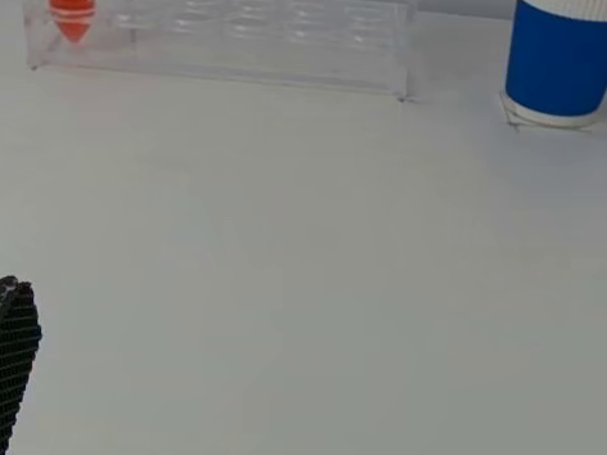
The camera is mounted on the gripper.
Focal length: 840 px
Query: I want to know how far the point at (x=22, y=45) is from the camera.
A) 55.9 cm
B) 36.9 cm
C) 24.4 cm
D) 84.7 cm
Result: A)
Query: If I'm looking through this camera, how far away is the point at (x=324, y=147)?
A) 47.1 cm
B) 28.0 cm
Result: A)
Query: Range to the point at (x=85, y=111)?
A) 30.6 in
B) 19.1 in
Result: B)
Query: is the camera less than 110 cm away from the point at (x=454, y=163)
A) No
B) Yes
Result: B)
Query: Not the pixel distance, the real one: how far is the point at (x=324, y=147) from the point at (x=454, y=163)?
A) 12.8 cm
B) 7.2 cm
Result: B)
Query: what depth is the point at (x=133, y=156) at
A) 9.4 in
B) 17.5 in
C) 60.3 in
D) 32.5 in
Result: B)
